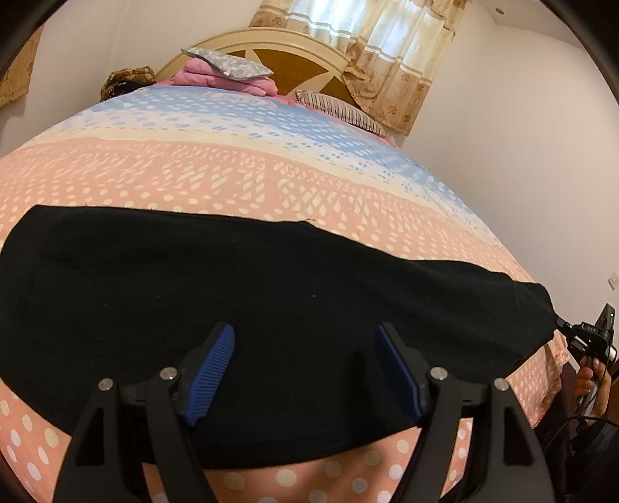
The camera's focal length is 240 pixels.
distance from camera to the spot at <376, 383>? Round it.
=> 12cm
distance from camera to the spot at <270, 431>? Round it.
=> 9cm
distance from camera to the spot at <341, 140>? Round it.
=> 68cm
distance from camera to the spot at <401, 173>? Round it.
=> 64cm
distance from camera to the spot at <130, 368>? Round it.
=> 8cm
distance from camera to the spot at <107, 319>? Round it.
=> 9cm
